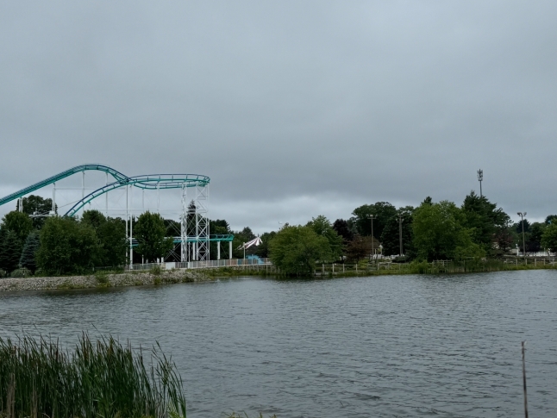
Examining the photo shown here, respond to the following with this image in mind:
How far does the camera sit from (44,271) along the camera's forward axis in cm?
7389

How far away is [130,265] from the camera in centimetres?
8111

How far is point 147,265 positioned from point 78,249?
9875mm

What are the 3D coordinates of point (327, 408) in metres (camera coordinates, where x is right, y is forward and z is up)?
(1.20, 14.53, -4.79)

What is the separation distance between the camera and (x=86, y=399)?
11.3 meters

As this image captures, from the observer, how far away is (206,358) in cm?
2164

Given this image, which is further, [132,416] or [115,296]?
[115,296]

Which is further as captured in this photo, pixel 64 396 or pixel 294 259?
pixel 294 259

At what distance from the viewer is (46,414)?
11.1m

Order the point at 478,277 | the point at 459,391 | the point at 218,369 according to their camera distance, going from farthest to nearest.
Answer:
the point at 478,277, the point at 218,369, the point at 459,391

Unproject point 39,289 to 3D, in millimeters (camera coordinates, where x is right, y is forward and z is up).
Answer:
(-25332, 66371, -8491)

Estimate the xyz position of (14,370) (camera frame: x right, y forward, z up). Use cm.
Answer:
(-467, 1118, -286)

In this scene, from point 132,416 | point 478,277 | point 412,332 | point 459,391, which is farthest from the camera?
point 478,277

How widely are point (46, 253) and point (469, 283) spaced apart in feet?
159

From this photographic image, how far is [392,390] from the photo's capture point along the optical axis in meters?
16.0

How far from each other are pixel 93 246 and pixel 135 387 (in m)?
67.0

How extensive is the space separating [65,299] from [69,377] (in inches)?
1718

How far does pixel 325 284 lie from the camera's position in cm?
6439

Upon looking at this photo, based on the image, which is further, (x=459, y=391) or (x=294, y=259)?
(x=294, y=259)

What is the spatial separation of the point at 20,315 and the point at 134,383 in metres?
30.5

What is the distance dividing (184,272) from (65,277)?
562 inches

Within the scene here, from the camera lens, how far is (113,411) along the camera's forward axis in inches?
443

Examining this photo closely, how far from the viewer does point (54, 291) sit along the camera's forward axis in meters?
63.8
